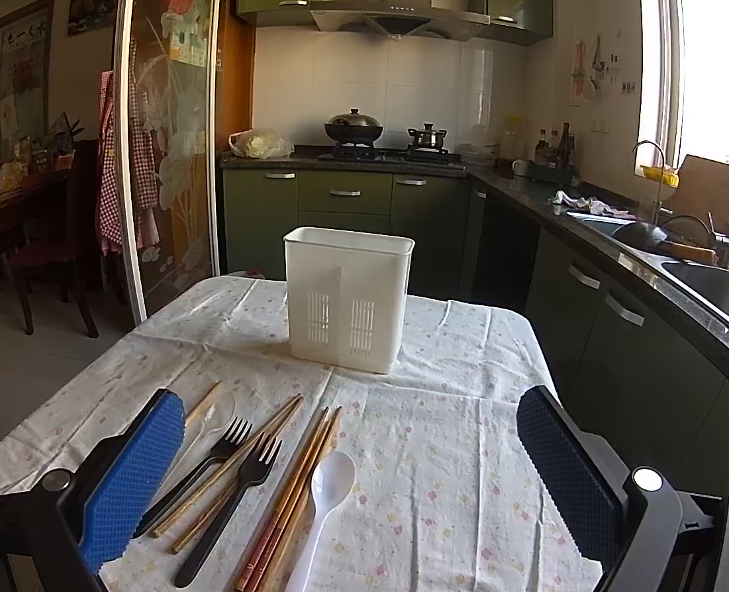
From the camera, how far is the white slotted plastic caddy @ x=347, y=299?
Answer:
The camera is 464mm from the white slotted plastic caddy @ x=347, y=299.
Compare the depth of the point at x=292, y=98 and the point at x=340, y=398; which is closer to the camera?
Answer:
I'd say the point at x=340, y=398.
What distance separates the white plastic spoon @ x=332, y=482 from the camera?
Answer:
The camera is 334mm from the white plastic spoon @ x=332, y=482.
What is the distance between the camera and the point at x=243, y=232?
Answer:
Looks like 2091mm.
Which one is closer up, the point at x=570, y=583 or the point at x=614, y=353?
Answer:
That would be the point at x=570, y=583.
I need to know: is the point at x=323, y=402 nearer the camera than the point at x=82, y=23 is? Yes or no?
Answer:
yes
